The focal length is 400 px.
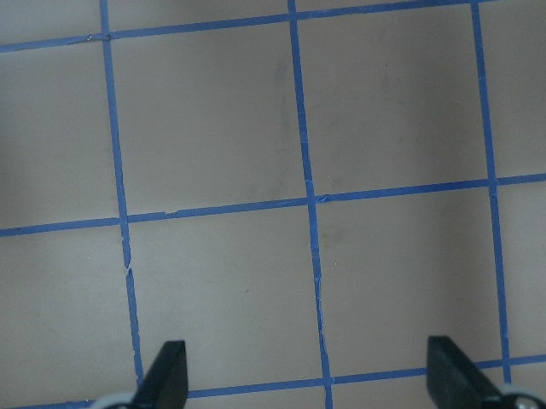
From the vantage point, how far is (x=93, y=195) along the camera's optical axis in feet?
1.66

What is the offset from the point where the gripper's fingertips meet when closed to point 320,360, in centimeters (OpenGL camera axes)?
(4.7, -14.2, -35.0)

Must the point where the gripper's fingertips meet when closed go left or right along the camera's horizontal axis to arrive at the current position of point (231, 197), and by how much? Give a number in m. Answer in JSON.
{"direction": "left", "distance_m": 0.067}

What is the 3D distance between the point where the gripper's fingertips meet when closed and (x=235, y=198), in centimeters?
35.8

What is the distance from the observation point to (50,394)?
509mm

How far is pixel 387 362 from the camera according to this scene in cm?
51.1

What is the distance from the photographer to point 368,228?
1.667 feet

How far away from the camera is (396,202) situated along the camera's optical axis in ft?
1.67

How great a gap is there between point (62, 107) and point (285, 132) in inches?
11.25

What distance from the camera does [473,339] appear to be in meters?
0.51

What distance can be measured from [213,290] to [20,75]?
0.37 meters

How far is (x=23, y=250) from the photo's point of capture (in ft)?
1.66

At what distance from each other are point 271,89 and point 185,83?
0.11 meters

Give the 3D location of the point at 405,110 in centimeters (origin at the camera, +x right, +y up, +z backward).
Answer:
(16.8, 12.2, -50.6)

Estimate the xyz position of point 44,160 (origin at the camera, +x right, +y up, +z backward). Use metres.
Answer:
(-0.293, 0.058, -0.505)

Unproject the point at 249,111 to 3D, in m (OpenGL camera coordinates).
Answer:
(-0.031, 0.121, -0.505)

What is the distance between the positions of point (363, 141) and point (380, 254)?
147mm

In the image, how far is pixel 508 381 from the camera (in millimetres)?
512

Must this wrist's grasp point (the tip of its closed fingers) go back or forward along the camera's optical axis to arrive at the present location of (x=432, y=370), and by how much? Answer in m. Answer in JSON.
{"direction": "back", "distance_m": 0.020}

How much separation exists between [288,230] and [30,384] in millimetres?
390

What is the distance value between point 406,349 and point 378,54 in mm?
381

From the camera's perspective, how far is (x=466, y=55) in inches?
19.83
